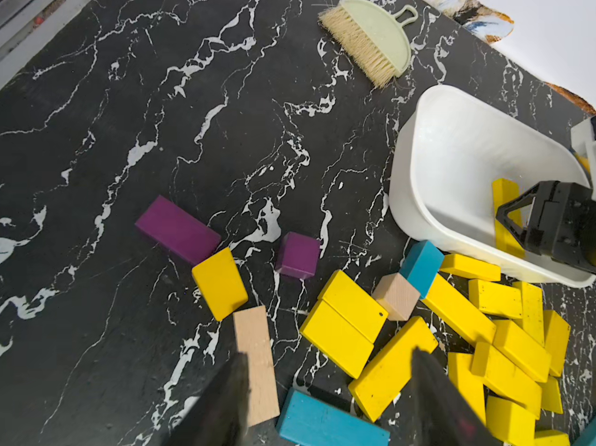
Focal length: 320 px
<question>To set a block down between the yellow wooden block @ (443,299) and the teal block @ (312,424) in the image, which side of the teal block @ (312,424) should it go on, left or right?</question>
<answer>right</answer>
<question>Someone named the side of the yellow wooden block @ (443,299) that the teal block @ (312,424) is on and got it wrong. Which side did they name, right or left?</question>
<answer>right</answer>
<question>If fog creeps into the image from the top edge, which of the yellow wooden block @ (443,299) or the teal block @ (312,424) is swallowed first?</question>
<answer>the yellow wooden block</answer>
